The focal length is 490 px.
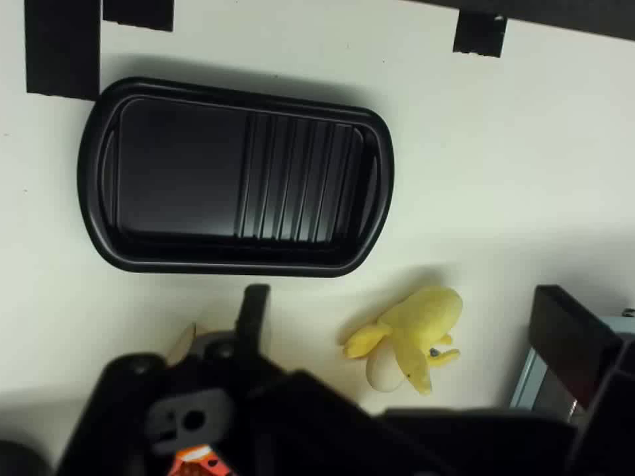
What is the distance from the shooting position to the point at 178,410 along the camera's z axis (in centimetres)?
11.1

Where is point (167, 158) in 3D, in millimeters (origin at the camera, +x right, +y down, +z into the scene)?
(-124, -66, 396)

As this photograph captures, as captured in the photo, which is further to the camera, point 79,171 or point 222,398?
point 79,171

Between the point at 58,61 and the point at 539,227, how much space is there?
485 mm

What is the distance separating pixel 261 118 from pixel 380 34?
4.92 inches

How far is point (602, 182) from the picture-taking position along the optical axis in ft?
1.770

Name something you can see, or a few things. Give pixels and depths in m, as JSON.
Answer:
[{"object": "yellow banana plush", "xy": [419, 321], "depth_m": 0.472}]

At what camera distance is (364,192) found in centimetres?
44.9

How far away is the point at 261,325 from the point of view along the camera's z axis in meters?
0.129

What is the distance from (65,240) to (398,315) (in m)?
0.313

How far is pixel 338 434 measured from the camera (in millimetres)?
82

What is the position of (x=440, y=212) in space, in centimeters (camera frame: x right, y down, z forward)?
(12.5, -2.6, 49.5)

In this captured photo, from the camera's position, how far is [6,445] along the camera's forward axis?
1.411ft

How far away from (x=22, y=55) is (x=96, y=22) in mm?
58

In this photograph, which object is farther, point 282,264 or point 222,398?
point 282,264

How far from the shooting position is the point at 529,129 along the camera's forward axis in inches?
19.32

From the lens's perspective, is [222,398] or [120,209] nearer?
[222,398]

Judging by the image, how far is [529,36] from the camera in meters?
0.456
